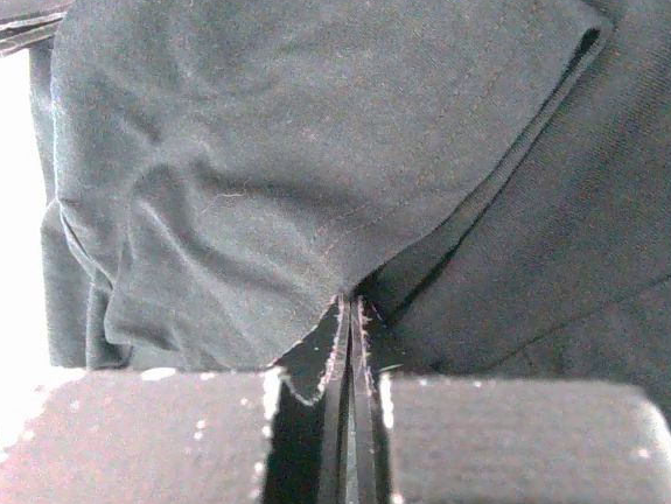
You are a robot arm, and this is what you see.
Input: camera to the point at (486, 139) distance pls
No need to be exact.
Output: 0.11 metres
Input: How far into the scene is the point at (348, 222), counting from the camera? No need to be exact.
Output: 0.14 metres
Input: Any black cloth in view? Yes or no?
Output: yes
